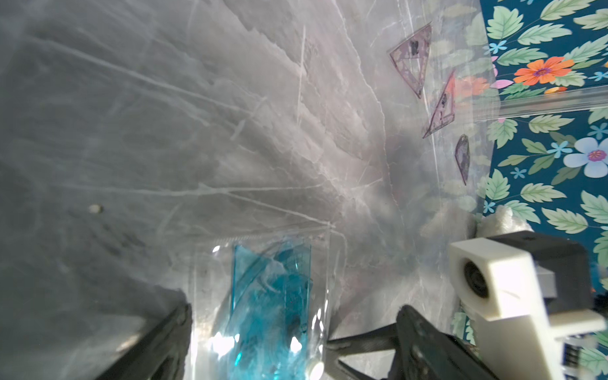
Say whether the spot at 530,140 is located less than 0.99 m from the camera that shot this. yes
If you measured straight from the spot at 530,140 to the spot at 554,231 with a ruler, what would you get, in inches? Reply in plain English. A straight line from the spot at 530,140 to the spot at 554,231 would be 8.4 in long.
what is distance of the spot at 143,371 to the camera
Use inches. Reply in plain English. The range from the camera to the spot at 143,371 is 2.5 in.
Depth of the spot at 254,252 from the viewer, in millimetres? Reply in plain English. The camera sees the spot at 254,252 at a depth of 116 mm.
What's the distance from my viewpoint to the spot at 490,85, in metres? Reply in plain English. Measured from the camera, the spot at 490,85 is 0.487 m away.
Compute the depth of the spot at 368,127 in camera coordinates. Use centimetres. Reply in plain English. Measured from the camera, the spot at 368,127 is 17.9 cm away.
